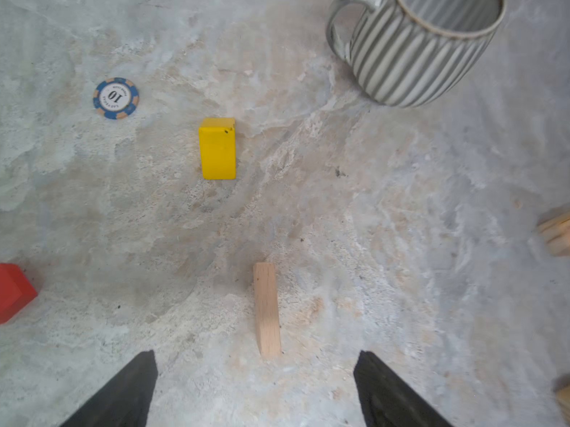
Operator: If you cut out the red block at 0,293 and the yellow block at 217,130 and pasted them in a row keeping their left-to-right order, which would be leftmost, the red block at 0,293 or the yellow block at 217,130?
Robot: the red block
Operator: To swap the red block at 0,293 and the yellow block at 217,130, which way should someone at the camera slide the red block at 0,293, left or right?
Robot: right
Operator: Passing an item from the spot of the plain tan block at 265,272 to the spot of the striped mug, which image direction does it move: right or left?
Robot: right
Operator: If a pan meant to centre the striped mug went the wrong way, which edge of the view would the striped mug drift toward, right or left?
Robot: right
